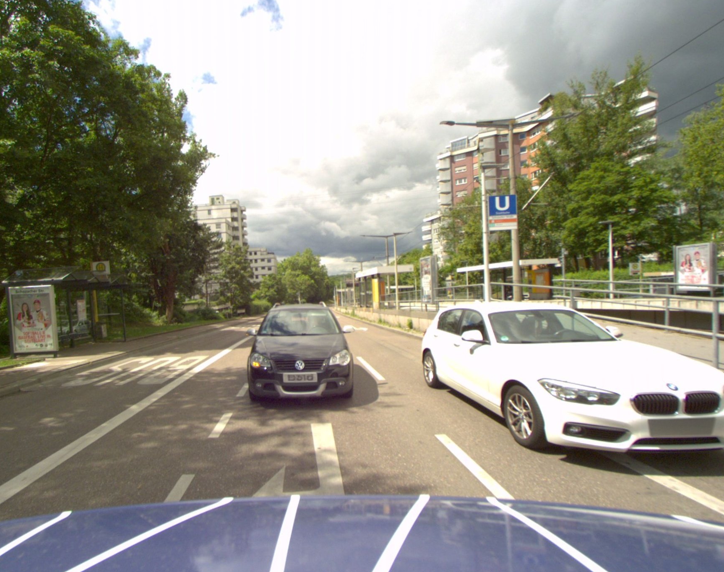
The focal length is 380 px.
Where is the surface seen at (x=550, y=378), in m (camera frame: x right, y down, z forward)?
(1.73, 0.89, 3.97)

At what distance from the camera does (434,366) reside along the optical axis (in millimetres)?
6288

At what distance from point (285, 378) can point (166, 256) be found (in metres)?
26.2

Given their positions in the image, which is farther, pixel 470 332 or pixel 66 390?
pixel 66 390

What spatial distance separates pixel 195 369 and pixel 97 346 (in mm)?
8091

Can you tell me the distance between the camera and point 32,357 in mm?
9751

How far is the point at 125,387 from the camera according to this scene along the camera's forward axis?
7224 millimetres

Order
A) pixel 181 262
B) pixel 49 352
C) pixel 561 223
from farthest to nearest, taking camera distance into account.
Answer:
pixel 561 223 > pixel 181 262 > pixel 49 352

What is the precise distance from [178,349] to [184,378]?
20.5 ft

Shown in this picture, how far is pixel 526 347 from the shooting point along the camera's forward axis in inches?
236

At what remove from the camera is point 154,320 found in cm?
2722

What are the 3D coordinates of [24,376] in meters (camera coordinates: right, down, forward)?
(-8.02, 2.14, 7.71)

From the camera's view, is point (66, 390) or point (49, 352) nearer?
point (66, 390)

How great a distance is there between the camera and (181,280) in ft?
91.2

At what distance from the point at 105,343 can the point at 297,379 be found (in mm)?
13738

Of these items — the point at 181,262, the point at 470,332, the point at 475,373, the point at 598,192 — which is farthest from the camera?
the point at 598,192

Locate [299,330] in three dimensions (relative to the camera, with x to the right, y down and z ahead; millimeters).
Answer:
(-1430, 988, 8208)

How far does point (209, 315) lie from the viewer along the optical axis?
3913 centimetres

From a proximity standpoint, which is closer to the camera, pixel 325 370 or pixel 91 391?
pixel 325 370

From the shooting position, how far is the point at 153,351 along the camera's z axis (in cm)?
1276

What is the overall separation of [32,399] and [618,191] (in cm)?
5306

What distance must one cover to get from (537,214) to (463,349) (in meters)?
49.7

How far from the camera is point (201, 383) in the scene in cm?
761
